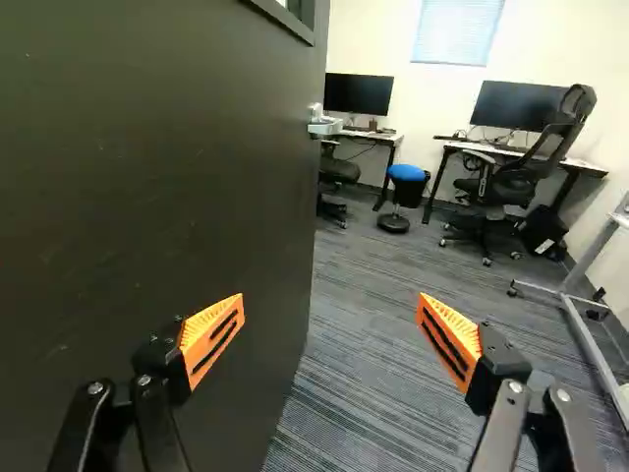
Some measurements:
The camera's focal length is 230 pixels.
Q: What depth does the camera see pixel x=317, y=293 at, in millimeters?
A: Around 1492 mm.
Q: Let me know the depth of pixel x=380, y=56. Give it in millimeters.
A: Around 2496 mm.
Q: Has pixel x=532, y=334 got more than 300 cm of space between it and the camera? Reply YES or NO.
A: NO.
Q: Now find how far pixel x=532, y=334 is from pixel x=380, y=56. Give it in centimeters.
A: Around 286.6 cm.
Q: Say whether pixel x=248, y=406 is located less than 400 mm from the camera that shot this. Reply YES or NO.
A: NO.
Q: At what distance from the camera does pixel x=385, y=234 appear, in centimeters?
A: Around 221.2 cm.
